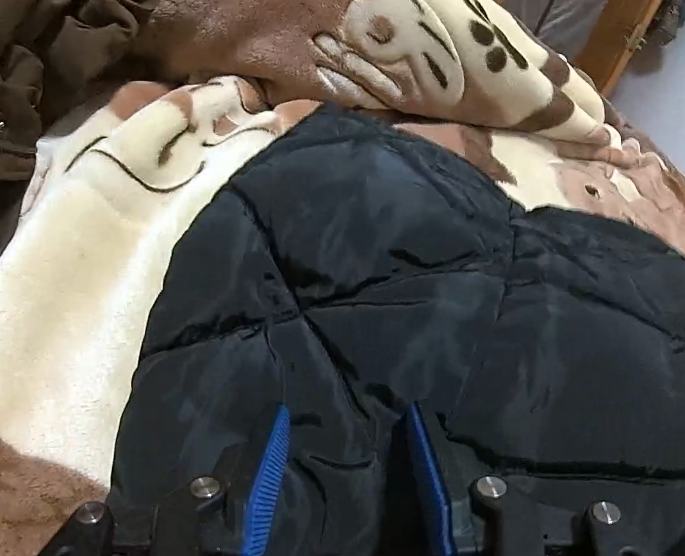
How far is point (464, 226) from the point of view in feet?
0.523

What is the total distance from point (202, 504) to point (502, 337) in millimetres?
107

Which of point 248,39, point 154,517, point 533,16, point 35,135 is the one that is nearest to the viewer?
point 154,517

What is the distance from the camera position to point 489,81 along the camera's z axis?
0.446m

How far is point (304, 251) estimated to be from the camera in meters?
0.141

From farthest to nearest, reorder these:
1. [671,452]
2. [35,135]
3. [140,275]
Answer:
1. [35,135]
2. [140,275]
3. [671,452]

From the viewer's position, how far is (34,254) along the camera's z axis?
0.605ft

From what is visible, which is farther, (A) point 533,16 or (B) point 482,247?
(A) point 533,16

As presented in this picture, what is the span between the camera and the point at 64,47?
0.740 feet

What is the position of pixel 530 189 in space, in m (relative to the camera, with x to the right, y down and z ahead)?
(0.230, -0.112, 0.437)

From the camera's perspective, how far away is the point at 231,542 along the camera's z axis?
0.187 feet

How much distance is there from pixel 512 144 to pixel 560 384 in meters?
0.498

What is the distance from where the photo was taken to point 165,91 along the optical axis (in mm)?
362

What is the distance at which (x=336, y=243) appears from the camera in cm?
14.4

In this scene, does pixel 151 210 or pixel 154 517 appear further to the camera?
pixel 151 210

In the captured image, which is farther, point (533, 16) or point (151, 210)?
point (533, 16)

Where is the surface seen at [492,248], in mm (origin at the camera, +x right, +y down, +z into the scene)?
(63, -13, 157)

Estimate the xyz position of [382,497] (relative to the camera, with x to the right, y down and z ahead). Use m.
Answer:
(0.011, 0.061, 0.096)

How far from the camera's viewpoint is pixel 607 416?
10.8 centimetres

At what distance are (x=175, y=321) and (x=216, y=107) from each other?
0.893 ft

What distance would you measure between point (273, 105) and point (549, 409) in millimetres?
384

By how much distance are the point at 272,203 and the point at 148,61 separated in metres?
0.357

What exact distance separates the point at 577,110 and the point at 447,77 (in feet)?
0.958
